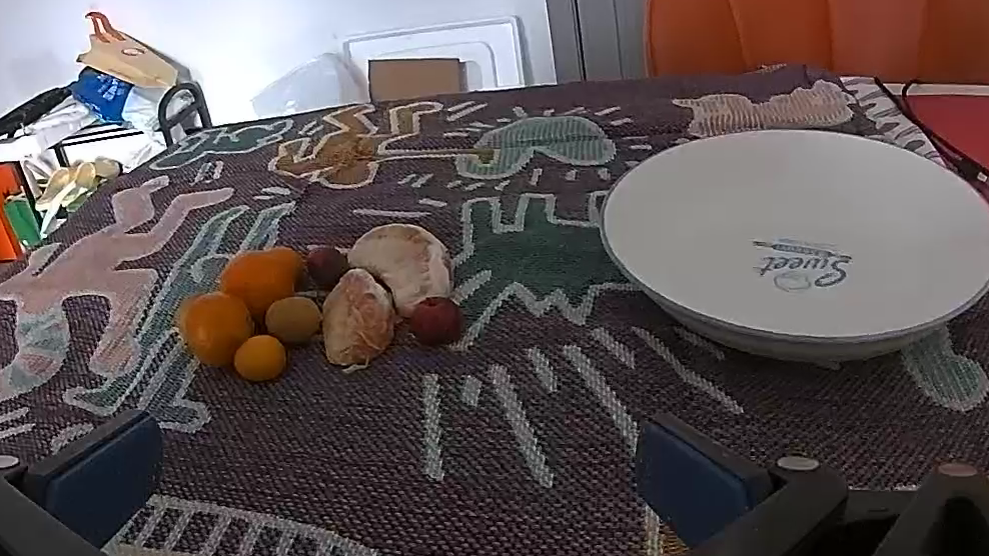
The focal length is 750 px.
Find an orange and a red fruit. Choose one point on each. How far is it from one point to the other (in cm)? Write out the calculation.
Orange: at (213, 325), depth ≈ 36.6 cm
Red fruit: at (435, 320), depth ≈ 35.5 cm
Gap across the image ≈ 11.0 cm
Depth gap = 36.6 - 35.5 = 1.1 cm
Straight-line distance = √(gap across the image² + depth gap²) = √(11.0² + 1.1²) = 11.1 cm
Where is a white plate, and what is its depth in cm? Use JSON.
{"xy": [786, 243], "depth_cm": 36.1}
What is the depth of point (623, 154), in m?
0.50
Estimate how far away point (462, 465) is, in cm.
28.5
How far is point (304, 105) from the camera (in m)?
1.83
